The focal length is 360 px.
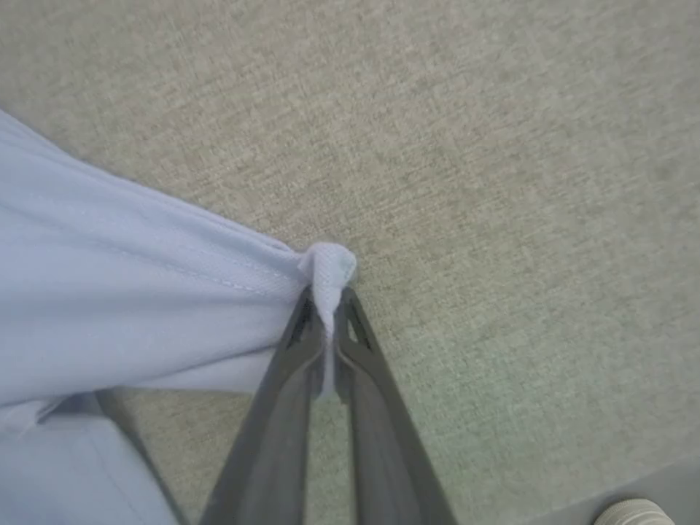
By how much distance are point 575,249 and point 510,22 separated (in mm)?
70

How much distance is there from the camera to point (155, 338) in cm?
9.9

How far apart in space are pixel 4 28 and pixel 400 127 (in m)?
0.134

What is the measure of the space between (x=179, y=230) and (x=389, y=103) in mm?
72

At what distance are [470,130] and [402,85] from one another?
0.080ft

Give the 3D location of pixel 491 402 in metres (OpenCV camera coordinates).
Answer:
(0.044, 0.044, 0.117)

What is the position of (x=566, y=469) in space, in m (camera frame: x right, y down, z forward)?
(0.069, 0.066, 0.119)

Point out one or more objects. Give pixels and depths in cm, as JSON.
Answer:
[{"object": "garment", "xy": [67, 292], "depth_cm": 9.4}]

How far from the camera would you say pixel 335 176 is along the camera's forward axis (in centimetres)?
11.1

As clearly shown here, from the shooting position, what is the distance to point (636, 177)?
11.3cm

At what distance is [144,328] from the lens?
9.8cm

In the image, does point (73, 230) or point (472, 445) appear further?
point (472, 445)

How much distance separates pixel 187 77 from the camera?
0.107 metres

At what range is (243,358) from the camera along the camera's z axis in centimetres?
10.3

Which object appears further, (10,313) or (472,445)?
(472,445)

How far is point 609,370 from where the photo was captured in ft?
0.383

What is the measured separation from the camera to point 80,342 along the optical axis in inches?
3.77
